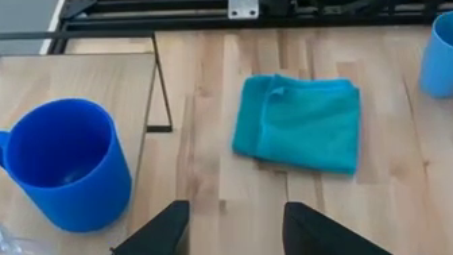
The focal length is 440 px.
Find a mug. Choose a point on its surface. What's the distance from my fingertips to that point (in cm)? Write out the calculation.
Where the fingertips would meet: at (238, 219), depth ≈ 11.0 cm
Mug: at (66, 161), depth ≈ 39.3 cm
Forward = object depth − fingertip depth = 39.3 − 11.0 = 28.3 cm
Right of the fingertips ≈ -12.8 cm
Down from the fingertips ≈ -0.3 cm
Straight-line distance = √(forward² + right² + down²) = √(28.3² + (-12.8)² + (-0.3)²) = 31.1 cm
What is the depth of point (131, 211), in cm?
40.1
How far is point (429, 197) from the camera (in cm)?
53.7
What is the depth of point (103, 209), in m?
0.360
